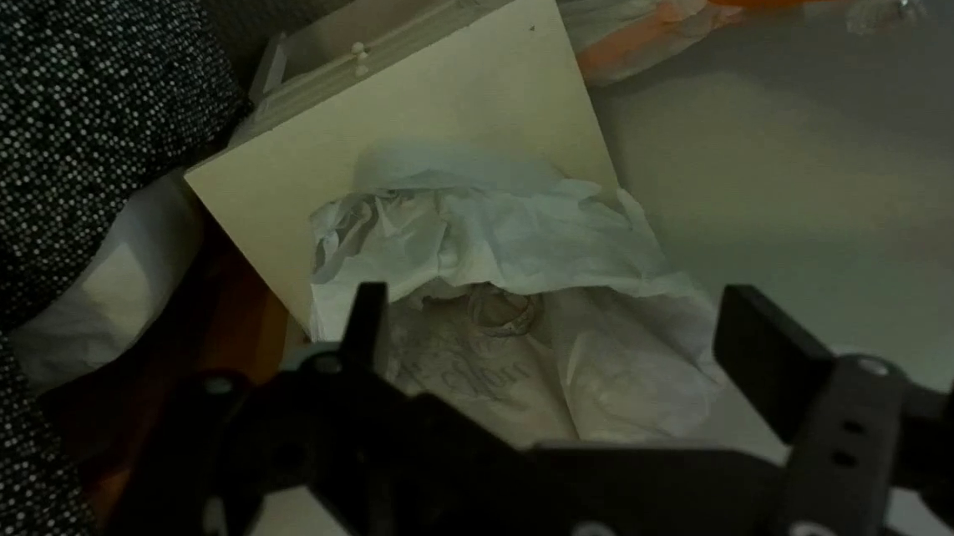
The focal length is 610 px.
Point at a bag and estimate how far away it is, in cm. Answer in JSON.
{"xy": [550, 324], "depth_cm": 53.7}
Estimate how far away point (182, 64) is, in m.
0.631
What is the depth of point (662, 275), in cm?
39.4
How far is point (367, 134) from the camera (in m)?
0.614
